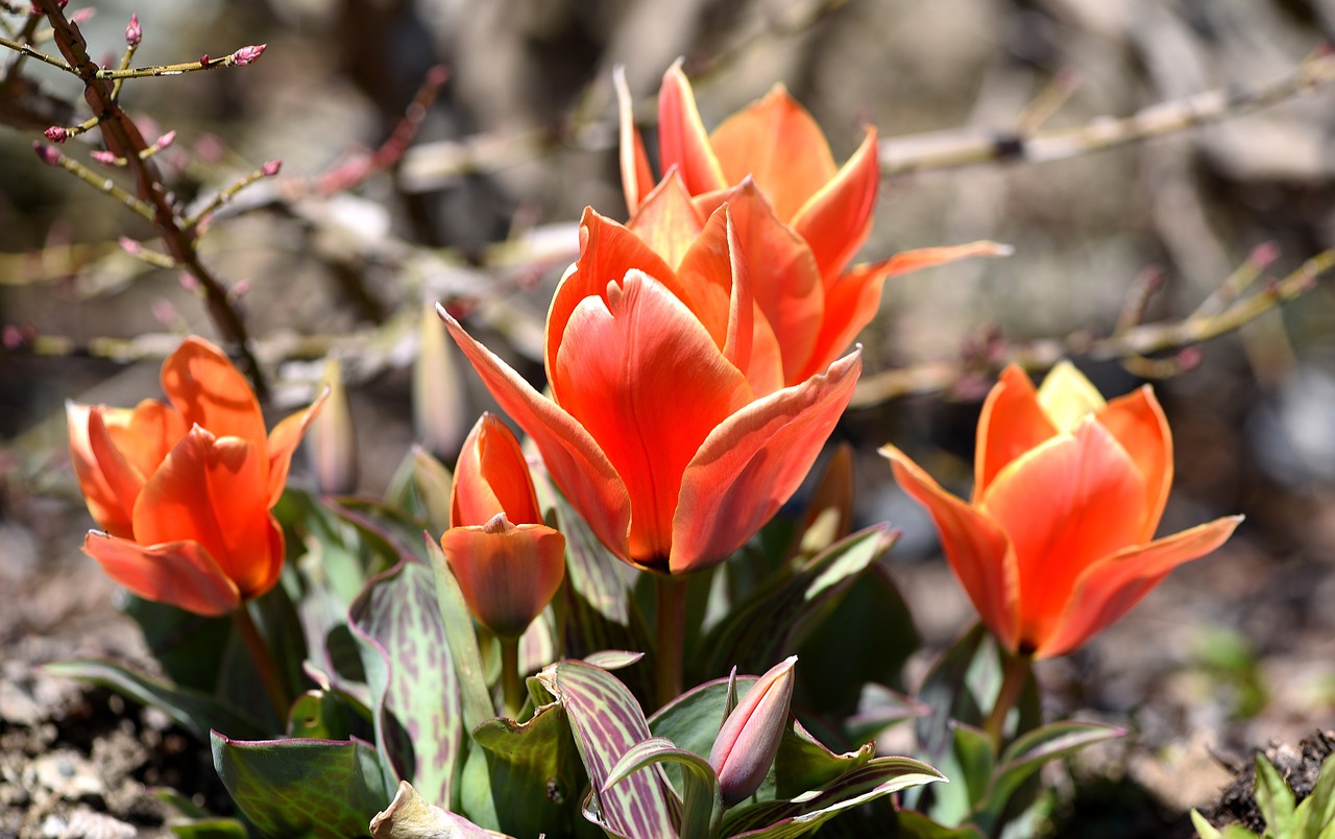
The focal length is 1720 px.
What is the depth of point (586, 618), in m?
0.404
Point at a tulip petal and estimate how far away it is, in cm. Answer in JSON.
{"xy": [645, 397], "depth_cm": 33.8}
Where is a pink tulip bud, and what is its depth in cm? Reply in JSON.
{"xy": [753, 734], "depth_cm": 33.4}
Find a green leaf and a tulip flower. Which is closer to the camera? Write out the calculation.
Green leaf: pixel (411, 679), depth ≈ 39.8 cm
Tulip flower: pixel (666, 391), depth ≈ 33.7 cm
Depths: 33.7 < 39.8
Closer to the camera: tulip flower
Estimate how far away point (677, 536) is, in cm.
34.9
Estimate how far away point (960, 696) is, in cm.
43.2
